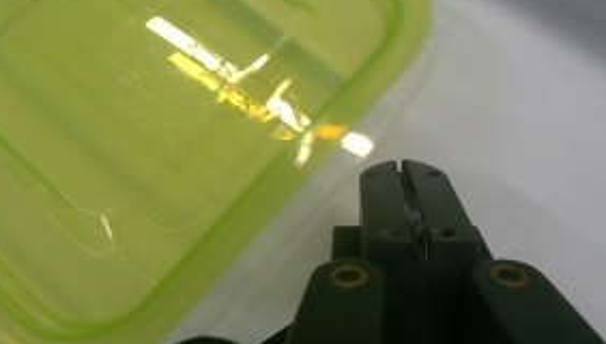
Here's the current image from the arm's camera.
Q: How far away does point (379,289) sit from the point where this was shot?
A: About 67 mm
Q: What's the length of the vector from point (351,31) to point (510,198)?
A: About 74 mm
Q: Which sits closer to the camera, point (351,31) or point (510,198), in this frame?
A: Point (510,198)
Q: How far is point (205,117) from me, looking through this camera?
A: About 149 mm
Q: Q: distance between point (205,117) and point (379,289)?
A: About 98 mm
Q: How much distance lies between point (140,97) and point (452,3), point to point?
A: About 107 mm
